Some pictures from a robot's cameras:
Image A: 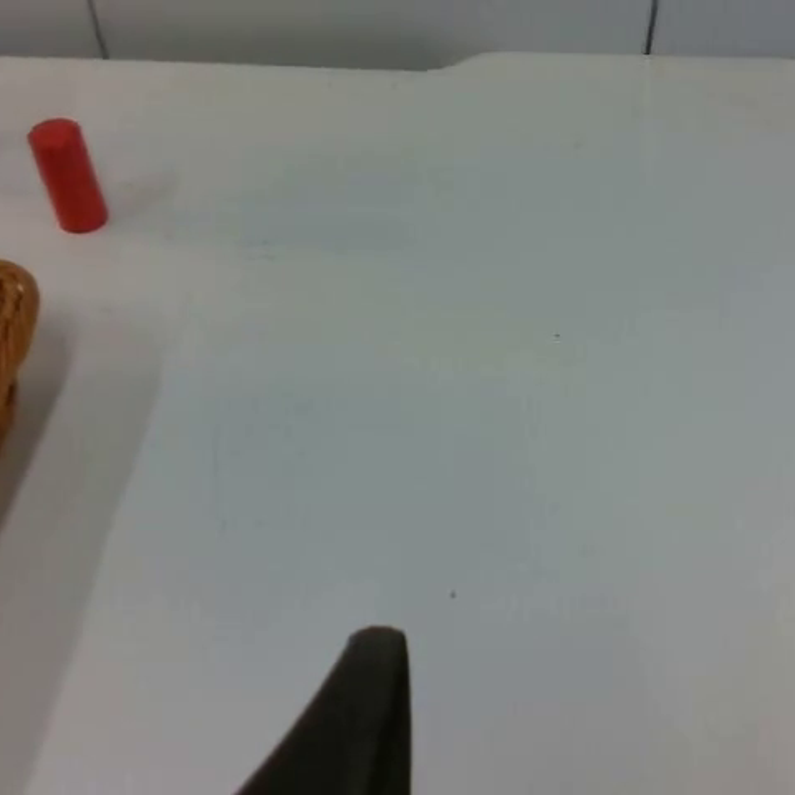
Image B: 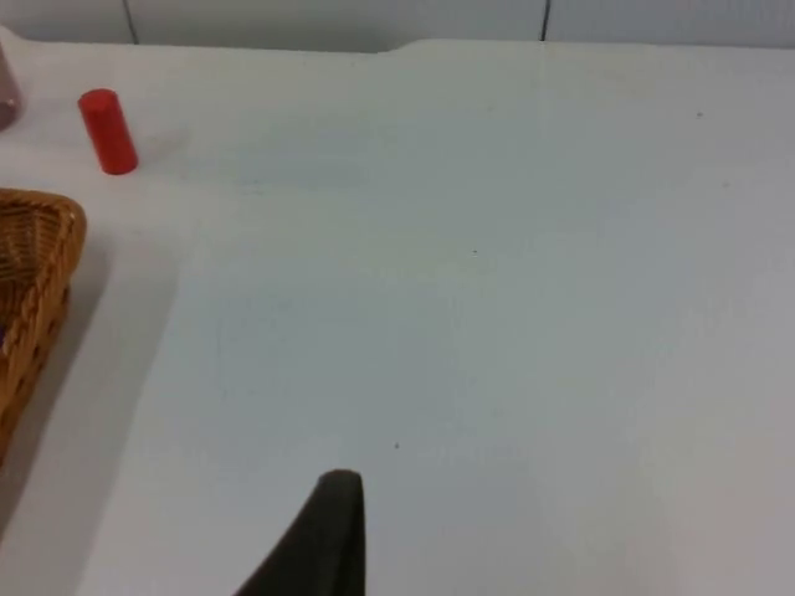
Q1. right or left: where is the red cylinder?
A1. left

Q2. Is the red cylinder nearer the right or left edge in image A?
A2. left

